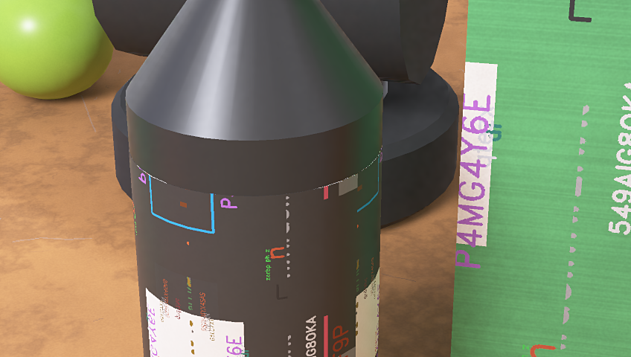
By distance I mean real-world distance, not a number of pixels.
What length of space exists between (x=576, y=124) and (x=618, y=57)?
22 mm

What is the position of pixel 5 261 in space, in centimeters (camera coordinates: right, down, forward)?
(-11.4, 3.1, 47.3)

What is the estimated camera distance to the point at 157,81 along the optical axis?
32.4 cm

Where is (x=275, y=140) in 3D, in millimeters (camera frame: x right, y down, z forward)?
(-10, -9, 311)

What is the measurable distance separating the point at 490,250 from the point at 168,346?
0.098 m

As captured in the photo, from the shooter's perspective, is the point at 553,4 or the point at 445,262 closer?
the point at 553,4

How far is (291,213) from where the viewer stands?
321 mm

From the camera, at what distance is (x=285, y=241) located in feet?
1.062

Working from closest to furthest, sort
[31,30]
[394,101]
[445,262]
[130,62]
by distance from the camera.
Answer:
[445,262], [394,101], [31,30], [130,62]

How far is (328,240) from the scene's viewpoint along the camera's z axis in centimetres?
32.9

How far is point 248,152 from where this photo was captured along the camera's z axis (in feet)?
1.024

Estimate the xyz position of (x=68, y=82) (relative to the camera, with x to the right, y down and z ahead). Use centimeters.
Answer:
(-11.5, -4.4, 59.6)

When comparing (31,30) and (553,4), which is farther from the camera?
(31,30)

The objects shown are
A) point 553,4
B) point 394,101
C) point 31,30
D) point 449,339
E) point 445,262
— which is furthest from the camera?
point 31,30

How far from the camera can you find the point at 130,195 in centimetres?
51.0

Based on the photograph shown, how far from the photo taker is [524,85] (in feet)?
1.146

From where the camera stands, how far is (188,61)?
1.046 feet

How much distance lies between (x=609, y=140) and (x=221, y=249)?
0.111 m

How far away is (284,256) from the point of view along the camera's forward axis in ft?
1.068

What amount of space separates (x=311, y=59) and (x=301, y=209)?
38mm

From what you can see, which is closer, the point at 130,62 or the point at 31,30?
the point at 31,30

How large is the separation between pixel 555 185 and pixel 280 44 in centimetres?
9.5

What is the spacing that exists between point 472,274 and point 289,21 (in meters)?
0.104
